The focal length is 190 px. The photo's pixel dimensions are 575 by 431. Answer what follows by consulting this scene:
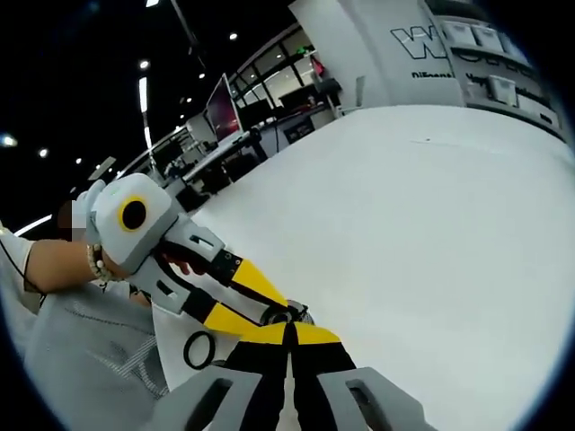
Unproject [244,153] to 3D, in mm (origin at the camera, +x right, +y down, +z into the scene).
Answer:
(-553, -920, 2152)

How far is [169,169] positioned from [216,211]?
3.260 meters

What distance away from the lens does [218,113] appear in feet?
2.039

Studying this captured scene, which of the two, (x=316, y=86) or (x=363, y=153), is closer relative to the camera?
(x=363, y=153)

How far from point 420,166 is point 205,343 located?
36.8 cm

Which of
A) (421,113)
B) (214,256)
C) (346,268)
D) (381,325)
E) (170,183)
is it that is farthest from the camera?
(170,183)

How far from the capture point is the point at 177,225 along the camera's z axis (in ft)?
0.496

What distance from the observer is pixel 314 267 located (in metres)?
0.183

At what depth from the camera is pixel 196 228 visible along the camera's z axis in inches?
6.09

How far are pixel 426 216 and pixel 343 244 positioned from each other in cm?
9.7

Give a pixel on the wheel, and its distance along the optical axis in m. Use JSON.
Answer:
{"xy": [295, 313], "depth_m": 0.130}

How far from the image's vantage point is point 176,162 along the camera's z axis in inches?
109.40

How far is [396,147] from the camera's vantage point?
0.307 m

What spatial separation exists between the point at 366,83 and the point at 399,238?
2.008m

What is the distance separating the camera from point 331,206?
0.250m

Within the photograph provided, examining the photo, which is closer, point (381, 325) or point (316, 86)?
point (381, 325)

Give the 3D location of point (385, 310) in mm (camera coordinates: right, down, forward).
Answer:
(71, 61, 120)

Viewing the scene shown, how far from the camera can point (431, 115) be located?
0.402 meters
